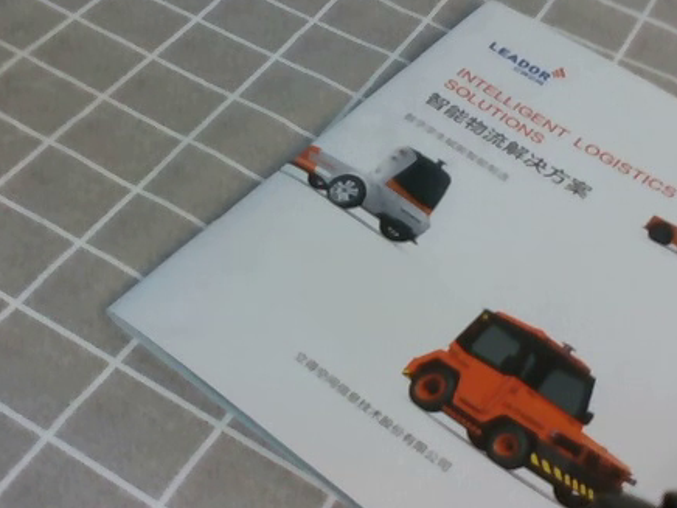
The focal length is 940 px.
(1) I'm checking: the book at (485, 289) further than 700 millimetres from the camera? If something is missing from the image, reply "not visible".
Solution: Nope
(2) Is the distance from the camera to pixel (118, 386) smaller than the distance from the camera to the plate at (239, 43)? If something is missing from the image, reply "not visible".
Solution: not visible
